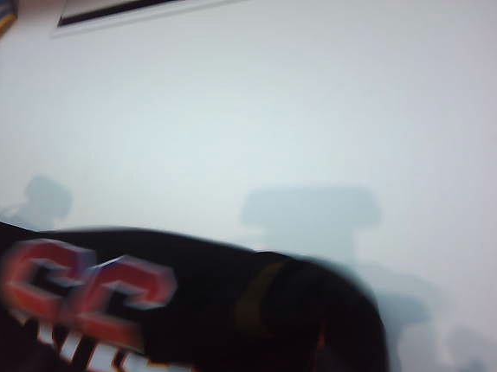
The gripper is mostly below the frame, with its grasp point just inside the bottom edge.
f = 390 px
[request] Find the depth of the jersey. Answer in centimeters.
[reply] 26
[request] Looking at this frame, should the TCP go left to align with the jersey? (yes/no)
[reply] yes
